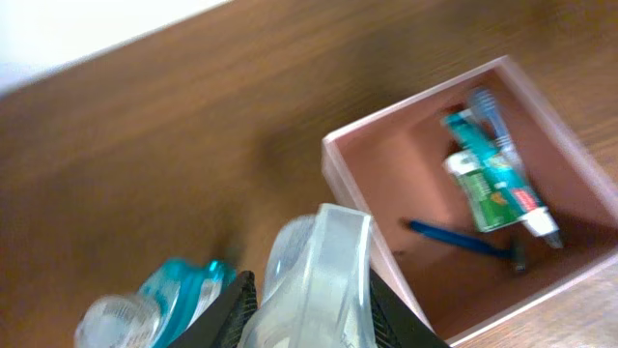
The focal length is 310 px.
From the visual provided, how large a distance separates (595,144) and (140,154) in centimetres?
54.1

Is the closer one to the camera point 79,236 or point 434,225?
point 434,225

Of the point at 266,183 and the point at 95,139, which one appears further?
the point at 95,139

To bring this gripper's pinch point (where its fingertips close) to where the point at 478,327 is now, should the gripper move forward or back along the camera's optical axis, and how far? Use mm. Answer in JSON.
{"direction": "forward", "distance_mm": 134}

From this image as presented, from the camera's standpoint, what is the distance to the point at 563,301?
31.2 cm

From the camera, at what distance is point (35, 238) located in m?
0.359

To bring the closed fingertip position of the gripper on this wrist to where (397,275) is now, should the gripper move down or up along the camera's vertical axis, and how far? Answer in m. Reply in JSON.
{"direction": "down", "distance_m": 0.042}

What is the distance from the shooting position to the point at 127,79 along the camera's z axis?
42.0 centimetres

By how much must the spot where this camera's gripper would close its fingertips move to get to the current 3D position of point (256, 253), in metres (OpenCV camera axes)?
(-0.058, 0.052, 0.246)

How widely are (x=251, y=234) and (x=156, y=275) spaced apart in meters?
0.145

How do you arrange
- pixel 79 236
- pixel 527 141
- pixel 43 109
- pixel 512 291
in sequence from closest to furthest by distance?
pixel 512 291
pixel 527 141
pixel 79 236
pixel 43 109

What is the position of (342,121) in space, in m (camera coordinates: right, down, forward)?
(0.039, -0.066, 0.385)

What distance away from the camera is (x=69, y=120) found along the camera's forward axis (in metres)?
0.405

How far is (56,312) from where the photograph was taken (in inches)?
13.12

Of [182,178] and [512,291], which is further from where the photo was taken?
[182,178]

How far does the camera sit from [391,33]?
0.422 meters

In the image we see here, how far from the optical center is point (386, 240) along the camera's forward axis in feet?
1.107

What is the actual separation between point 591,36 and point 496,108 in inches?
8.56

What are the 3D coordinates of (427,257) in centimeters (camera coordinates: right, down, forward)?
(12.4, 8.7, 33.0)

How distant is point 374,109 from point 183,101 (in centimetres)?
24.4

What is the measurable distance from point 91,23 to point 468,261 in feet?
1.758

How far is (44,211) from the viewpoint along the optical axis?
0.369 m

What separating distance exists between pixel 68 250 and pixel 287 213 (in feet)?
0.832

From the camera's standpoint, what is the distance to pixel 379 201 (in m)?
0.350

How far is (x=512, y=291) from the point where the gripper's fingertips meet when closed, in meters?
0.262

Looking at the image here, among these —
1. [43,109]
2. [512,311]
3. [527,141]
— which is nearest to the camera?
[512,311]

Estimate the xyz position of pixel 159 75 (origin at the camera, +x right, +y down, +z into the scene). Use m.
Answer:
(-0.202, -0.133, 0.419)
